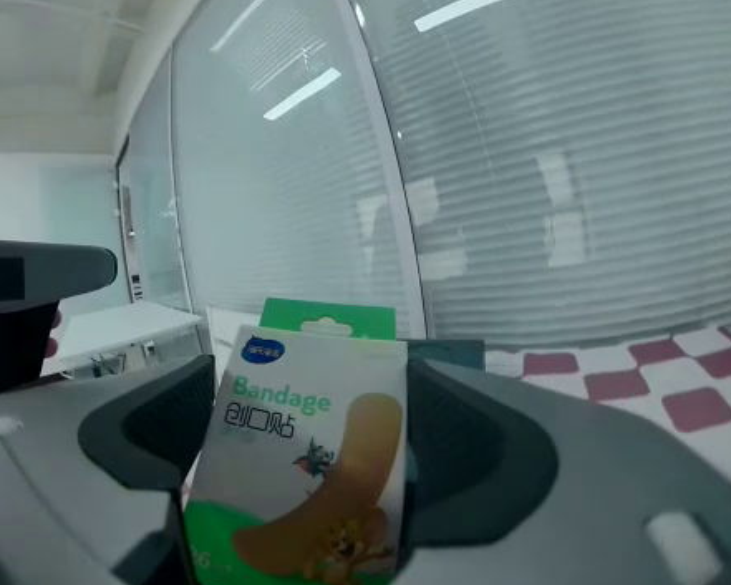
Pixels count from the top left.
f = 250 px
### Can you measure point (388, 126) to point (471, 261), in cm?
~29.4 cm

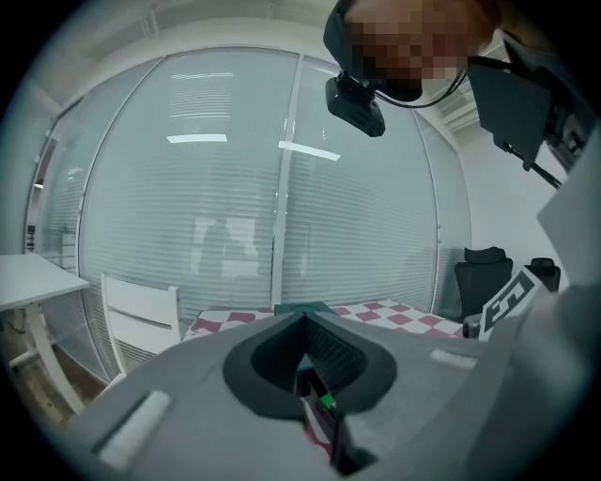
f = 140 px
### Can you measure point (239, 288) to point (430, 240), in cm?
~111.2 cm

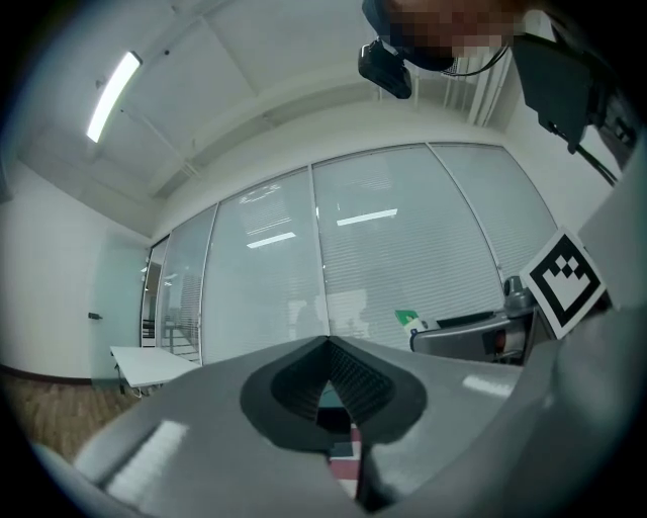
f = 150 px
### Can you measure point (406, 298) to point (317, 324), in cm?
~47.9 cm

